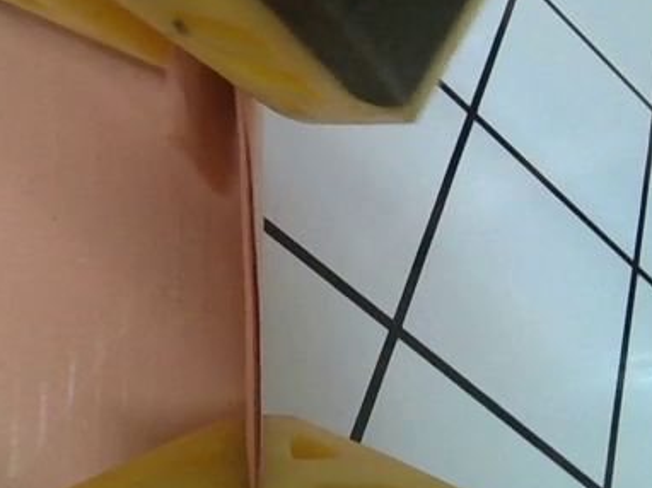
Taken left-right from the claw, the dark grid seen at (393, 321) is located 1.7 inches right.
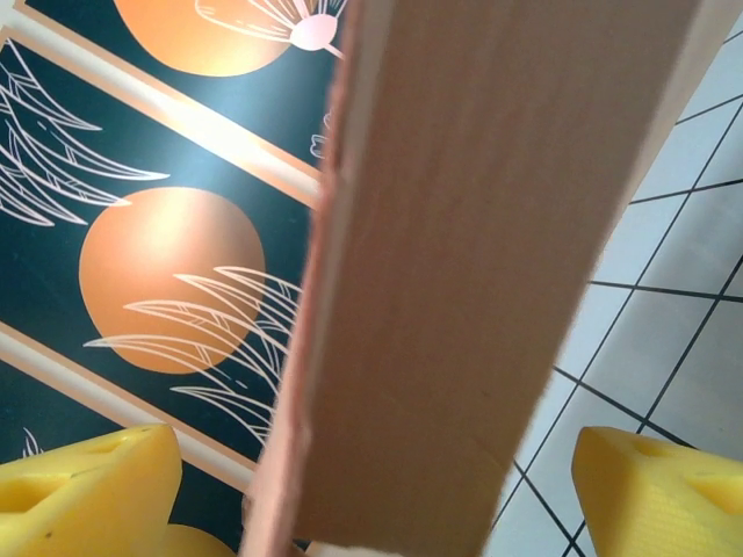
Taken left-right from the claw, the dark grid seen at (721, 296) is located 9.4 inches right.
